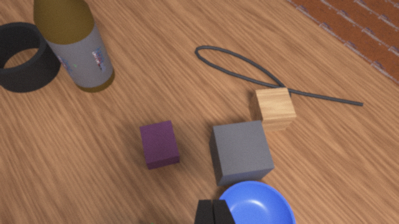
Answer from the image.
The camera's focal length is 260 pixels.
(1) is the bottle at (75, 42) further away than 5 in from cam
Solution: Yes.
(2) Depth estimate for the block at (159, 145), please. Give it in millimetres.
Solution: Approximately 321 mm.
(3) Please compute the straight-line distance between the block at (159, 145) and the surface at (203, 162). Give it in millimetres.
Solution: Approximately 66 mm.
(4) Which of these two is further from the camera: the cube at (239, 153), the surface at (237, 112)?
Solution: The surface at (237, 112).
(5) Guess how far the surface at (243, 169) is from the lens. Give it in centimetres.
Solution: Approximately 28.3 cm.
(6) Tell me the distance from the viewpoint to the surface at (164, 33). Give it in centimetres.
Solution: Approximately 44.8 cm.
